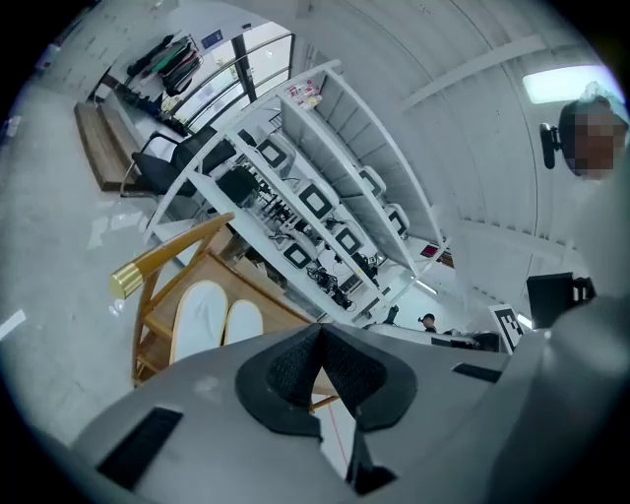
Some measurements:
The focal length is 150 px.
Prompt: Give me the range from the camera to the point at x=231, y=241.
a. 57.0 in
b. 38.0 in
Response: b

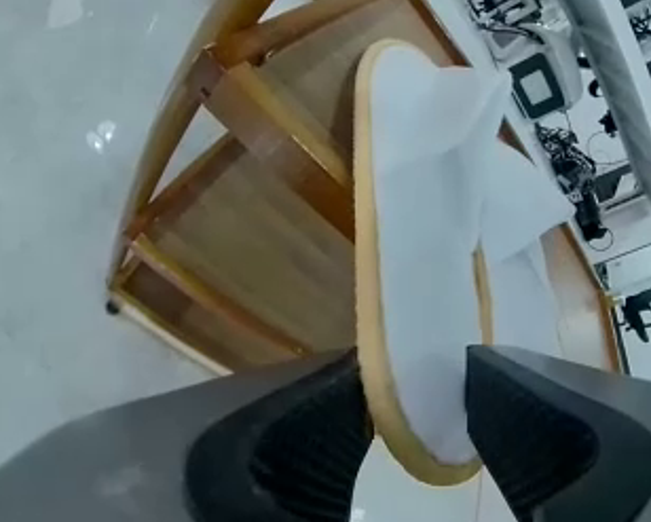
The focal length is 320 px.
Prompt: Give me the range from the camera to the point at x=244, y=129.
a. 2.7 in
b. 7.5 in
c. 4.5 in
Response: c

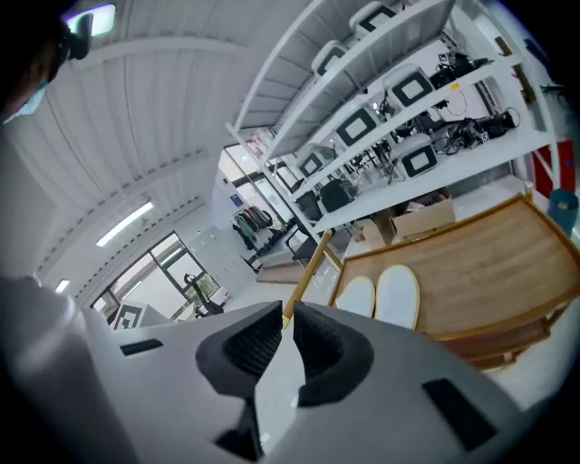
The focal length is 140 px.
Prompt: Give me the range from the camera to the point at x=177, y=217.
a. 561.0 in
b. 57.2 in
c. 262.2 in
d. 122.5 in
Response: d

